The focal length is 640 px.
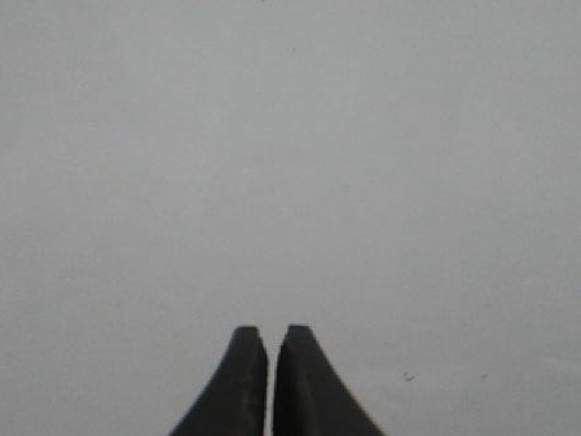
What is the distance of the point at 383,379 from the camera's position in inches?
10.57

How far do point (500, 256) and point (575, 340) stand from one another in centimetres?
4.6

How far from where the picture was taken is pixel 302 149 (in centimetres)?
26.7

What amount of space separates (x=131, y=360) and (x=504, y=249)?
0.529 feet

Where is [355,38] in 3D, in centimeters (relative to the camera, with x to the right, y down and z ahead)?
(2.7, -7.6, 26.6)

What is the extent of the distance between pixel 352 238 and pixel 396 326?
0.040 m

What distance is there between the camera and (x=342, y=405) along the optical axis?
0.087m

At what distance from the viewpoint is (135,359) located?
0.260 metres

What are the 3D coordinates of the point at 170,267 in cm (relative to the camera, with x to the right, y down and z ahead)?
(-5.0, 2.0, 26.4)

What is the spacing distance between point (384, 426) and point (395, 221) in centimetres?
8.5

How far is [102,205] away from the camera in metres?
0.261

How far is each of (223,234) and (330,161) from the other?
0.055 meters

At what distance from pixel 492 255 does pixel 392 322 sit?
1.99 inches

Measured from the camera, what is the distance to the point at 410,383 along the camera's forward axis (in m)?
0.267

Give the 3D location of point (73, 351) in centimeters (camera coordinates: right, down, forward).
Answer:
(-8.9, 5.4, 26.3)

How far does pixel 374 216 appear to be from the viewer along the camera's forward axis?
0.269 metres

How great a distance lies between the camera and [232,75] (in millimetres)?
264

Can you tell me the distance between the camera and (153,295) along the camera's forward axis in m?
0.259
